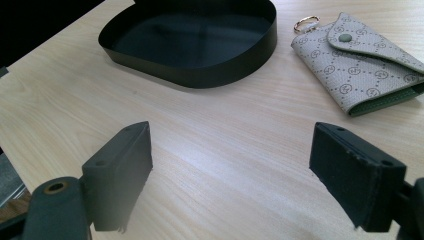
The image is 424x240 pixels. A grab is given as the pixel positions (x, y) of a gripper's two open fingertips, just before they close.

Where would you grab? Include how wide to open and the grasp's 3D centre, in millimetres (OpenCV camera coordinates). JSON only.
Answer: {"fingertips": [[168, 96], [175, 64]], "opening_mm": 56, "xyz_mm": [-47, -48, 259]}

